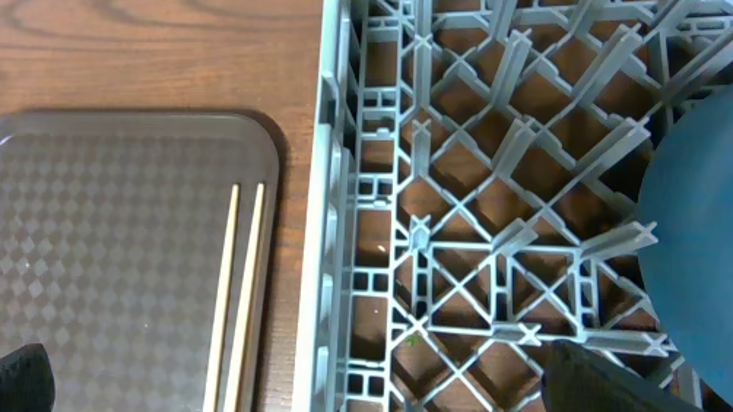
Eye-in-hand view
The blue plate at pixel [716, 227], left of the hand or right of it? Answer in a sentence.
Compared with the jaws, the blue plate at pixel [716, 227] is off to the right.
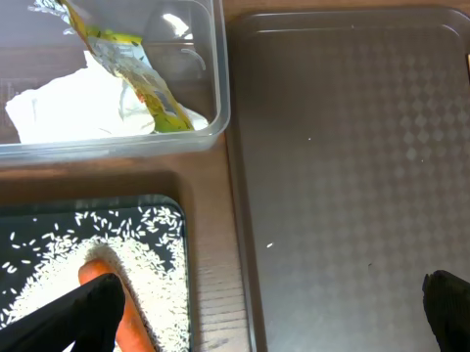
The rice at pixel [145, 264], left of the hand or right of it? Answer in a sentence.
Compared with the jaws, the rice at pixel [145, 264] is off to the left.
